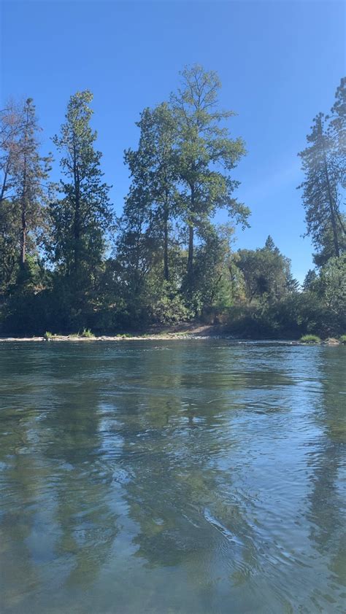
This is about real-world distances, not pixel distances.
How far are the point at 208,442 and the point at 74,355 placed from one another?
16.8 meters

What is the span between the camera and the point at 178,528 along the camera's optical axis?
14.0 ft

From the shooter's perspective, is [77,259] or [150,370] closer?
[150,370]

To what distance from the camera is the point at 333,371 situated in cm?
1628

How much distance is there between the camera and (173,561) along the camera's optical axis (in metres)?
3.70

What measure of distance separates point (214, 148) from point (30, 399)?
44.1 m

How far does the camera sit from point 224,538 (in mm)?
4098

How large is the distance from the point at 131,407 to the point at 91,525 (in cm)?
560

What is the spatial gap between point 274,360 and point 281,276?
172 feet

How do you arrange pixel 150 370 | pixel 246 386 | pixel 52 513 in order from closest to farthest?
pixel 52 513 → pixel 246 386 → pixel 150 370

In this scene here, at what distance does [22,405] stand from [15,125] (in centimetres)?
4462

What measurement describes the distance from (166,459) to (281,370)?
11.5 meters

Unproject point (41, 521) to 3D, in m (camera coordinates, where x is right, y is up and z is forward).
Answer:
(-1.21, -1.98, 4.40)

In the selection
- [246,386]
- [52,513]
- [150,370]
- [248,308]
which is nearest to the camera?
[52,513]

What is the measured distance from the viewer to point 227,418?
8.87m

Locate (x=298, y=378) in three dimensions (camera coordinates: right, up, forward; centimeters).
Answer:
(385, -221, 1461)

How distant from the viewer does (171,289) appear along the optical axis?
47.8m

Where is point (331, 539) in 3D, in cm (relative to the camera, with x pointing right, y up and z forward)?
(135, -199, 405)

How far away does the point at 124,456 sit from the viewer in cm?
645

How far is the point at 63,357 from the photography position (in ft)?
71.8

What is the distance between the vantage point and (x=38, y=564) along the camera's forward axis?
3.63 m

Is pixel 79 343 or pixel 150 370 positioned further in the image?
pixel 79 343

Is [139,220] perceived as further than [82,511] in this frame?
Yes
